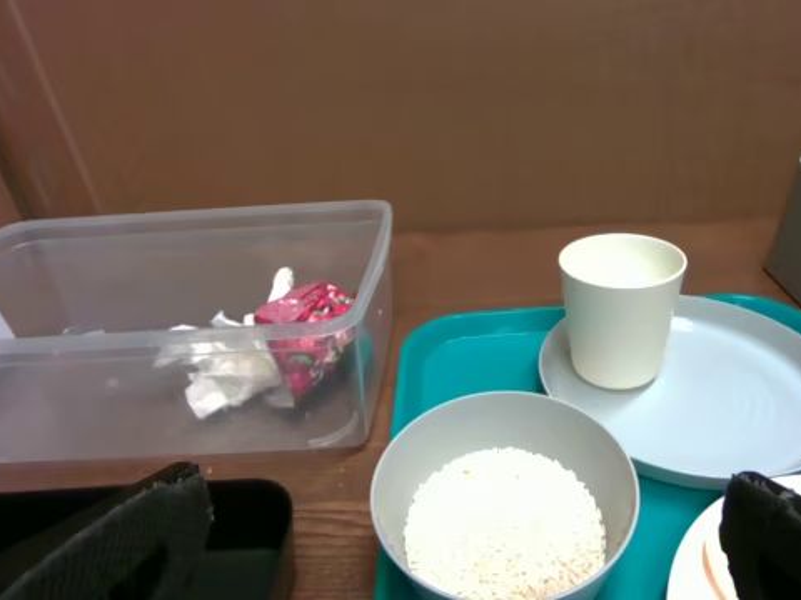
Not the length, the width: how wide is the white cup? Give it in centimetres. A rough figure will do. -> My estimate is 6 centimeters.
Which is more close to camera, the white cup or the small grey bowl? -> The small grey bowl.
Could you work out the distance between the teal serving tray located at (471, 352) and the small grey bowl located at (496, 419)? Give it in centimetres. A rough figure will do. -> Best guess: 11 centimeters.
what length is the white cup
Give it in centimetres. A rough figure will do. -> 10 centimeters, roughly.
